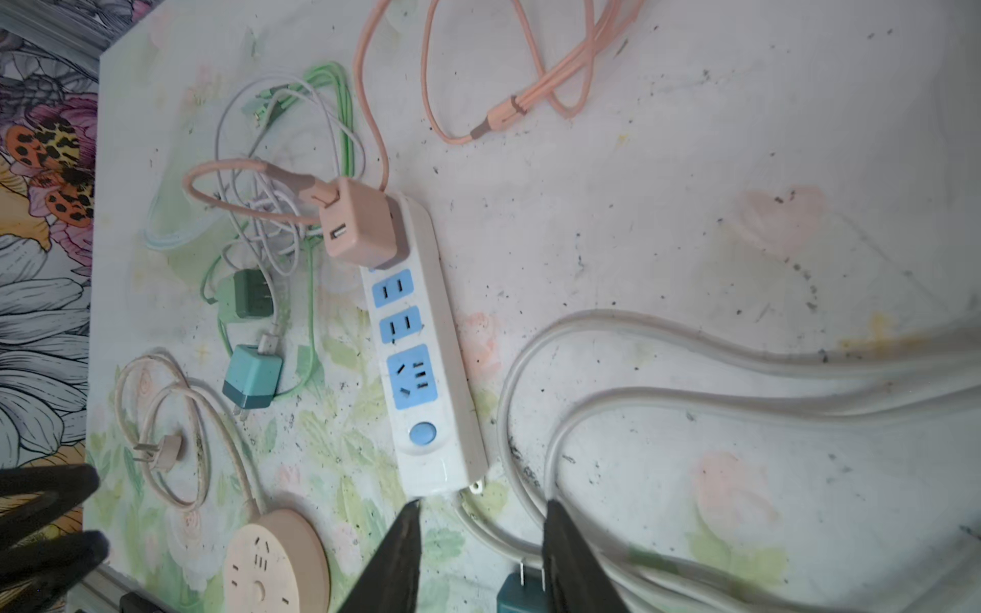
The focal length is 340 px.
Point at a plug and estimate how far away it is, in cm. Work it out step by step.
Location: (355, 220)
Edge pixels: (322, 228), (391, 217)
Span in pixels = √((391 - 322)² + (228 - 217)²) = 70 px
Actual span ≈ 4.0 cm
Depth = focal length × actual span / span in pixels = 340 × 4.0 / 70 = 19.4 cm
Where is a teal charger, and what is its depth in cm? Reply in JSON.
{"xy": [250, 379], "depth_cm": 29.7}
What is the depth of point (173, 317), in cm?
41.1
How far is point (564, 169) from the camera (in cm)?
21.2
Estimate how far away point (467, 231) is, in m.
0.240
